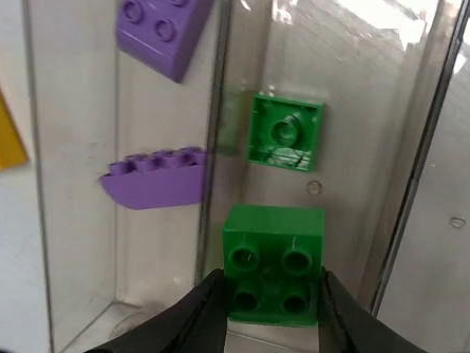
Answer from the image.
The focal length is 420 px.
The direct distance between the purple brick at (166, 7) and the green brick at (274, 243) works out to 12.1 cm.
The breadth of the green brick at (274, 243) is about 3.3 cm.
